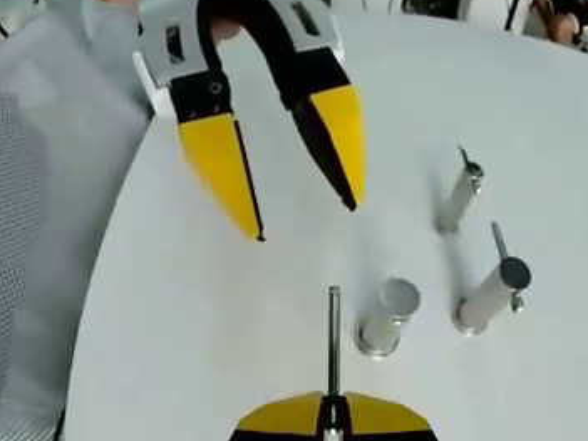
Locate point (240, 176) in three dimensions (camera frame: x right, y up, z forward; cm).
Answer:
(-1.8, 1.5, 12.0)

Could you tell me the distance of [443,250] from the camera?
0.756 ft

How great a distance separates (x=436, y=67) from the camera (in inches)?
14.69

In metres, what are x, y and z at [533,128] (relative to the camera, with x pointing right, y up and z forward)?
(0.254, 0.102, 0.308)

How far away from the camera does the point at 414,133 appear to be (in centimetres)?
30.1

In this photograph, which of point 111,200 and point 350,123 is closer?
point 350,123

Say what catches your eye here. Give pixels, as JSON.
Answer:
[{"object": "cotter pin", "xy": [334, 339]}]

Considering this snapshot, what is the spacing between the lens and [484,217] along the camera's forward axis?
0.245 meters

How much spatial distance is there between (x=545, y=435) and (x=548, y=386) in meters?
0.033

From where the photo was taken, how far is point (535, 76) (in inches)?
14.80

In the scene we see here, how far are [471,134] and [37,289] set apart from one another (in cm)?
40.8

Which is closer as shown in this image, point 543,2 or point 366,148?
point 366,148

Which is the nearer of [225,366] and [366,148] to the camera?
[225,366]

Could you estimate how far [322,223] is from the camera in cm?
24.9

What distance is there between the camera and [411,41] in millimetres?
415

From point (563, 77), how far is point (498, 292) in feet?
1.472

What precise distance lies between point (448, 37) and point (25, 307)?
1.917 ft

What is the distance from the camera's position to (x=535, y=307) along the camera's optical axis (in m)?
0.199
